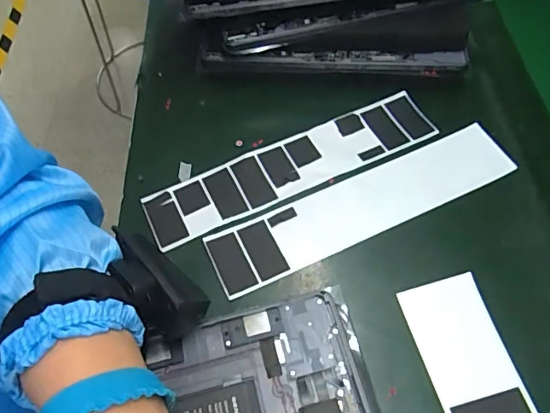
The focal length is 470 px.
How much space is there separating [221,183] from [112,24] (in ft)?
5.025

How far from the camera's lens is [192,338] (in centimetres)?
31.7

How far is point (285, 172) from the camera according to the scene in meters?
0.416

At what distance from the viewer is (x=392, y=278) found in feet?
1.172

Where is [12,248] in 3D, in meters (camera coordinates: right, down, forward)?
(-0.150, 0.024, 0.271)

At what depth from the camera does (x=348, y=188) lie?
1.330 ft

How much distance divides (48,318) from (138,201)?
0.174m

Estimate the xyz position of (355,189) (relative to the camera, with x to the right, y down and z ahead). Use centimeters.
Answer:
(6.9, -1.5, 40.4)

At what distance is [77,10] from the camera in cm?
173.7

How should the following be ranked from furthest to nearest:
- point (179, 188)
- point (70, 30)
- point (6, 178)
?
point (70, 30) → point (179, 188) → point (6, 178)

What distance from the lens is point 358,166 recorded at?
416 millimetres

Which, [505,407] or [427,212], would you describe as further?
[427,212]

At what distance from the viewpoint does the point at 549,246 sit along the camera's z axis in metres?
0.369

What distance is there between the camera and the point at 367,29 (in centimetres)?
44.2

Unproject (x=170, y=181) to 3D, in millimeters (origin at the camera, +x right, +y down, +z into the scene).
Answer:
(-92, -22, 419)

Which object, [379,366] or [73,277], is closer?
[73,277]

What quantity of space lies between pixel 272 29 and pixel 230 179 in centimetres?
14.9

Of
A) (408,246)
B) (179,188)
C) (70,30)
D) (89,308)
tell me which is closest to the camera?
(89,308)

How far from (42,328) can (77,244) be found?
59 mm

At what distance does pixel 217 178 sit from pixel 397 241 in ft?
0.531

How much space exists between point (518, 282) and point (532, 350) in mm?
49

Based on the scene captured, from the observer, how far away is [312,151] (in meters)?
0.429

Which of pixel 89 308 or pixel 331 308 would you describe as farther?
pixel 331 308
